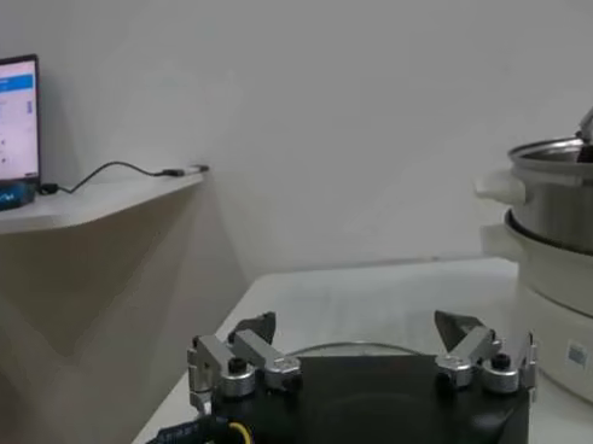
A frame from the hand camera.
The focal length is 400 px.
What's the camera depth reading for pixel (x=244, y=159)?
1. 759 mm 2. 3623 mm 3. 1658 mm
1
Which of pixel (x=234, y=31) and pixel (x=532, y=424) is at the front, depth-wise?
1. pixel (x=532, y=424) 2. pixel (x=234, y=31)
1
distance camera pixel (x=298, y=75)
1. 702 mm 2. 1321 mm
1
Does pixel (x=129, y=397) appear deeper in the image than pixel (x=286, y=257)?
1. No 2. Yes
2
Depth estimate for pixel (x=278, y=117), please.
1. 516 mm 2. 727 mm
2
